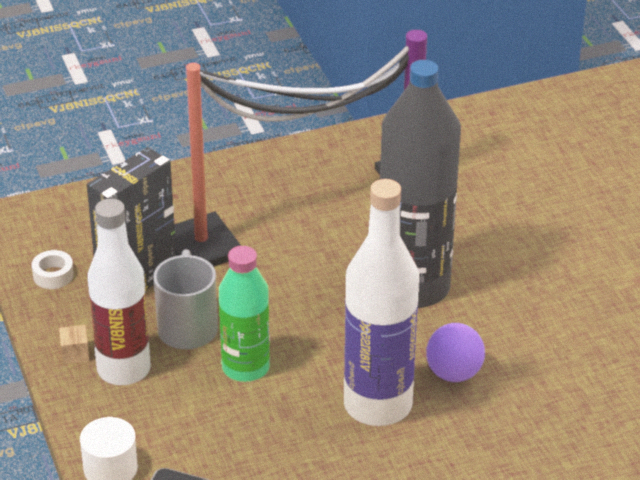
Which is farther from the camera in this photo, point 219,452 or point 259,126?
point 259,126

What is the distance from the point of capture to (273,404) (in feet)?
6.698

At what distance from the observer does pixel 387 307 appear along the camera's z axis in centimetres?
190.5

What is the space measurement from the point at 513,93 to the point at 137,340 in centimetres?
72.2

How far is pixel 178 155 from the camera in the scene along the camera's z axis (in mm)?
3417

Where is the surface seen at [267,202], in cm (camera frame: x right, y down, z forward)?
(-6.6, -4.7, 231.2)

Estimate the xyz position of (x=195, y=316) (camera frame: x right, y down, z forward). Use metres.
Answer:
(-0.140, 0.086, 2.079)

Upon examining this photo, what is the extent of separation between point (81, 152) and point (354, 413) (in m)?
1.523

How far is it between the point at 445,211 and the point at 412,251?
62 millimetres

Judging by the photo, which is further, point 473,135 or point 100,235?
point 473,135

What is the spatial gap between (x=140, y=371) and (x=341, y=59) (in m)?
1.526

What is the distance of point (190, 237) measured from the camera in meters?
2.236

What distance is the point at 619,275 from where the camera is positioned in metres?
2.210

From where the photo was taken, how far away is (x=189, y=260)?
211.0 cm

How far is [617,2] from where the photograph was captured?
382.1 centimetres

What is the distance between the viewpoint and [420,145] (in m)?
2.012

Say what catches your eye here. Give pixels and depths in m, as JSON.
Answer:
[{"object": "cube", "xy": [74, 344], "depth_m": 2.072}]
